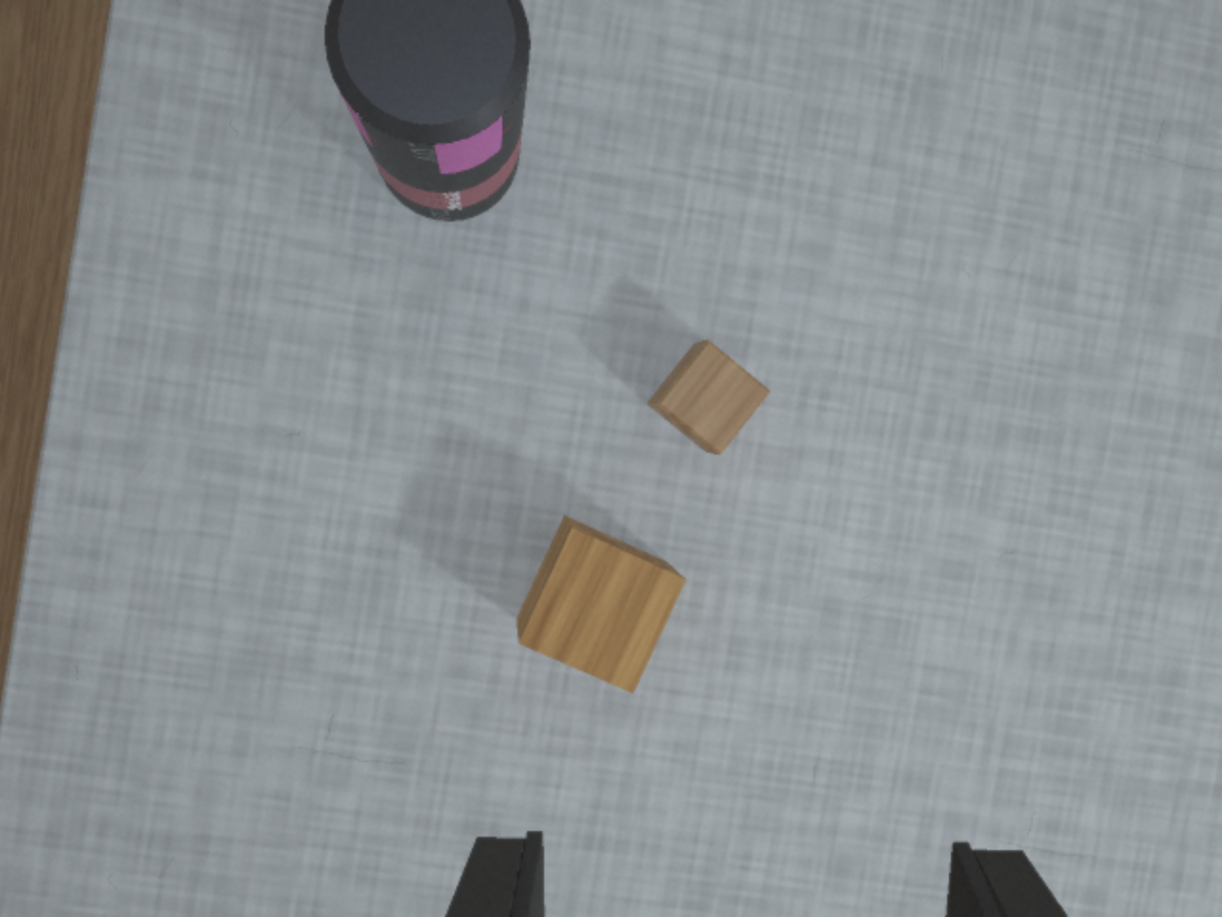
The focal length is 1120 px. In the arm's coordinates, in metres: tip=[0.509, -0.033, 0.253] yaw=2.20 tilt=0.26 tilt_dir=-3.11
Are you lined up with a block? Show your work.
Block: pixel (598, 604)
Where the gripper would land: (572, 557)
Gap right in the image ≈ 0.009 m
Gap up in the image ≈ -0.016 m
Image right, in the arm's axes = (cos(yaw), sin(yaw)) = (cos(2.20), sin(2.20)) = (-0.589, 0.808)
Image up, in the arm's axes = (-sin(yaw), cos(yaw)) = (-0.808, -0.589)
Move = gap right · image right + gap up · image up = 0.009 · (-0.589, 0.808) + (-0.016) · (-0.808, -0.589) = (0.008, 0.017) m
Goal = tip + move = (0.509, -0.033) + (0.008, 0.017) = (0.517, -0.016) m
Length of the move = √(0.008² + 0.017²) = 0.019 m
Lined up (within 0.02 m)? 0.019 < 0.02, so yes
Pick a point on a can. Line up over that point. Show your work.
Can: pixel (434, 96)
Where the gripper would land: (572, 557)
Gap right in the image ≈ -0.042 m
Gap up in the image ≈ 0.132 m
Image right, in the arm's axes = (cos(yaw), sin(yaw)) = (cos(2.20), sin(2.20)) = (-0.589, 0.808)
Image up, in the arm's axes = (-sin(yaw), cos(yaw)) = (-0.808, -0.589)
Move = gap right · image right + gap up · image up = -0.042 · (-0.589, 0.808) + 0.132 · (-0.808, -0.589) = (-0.082, -0.112) m
Goal = tip + move = (0.509, -0.033) + (-0.082, -0.112) = (0.427, -0.145) m
Length of the move = √((-0.082)² + (-0.112)²) = 0.139 m
Already lined up (within 0.02 m)? 0.139 ≥ 0.02, so no
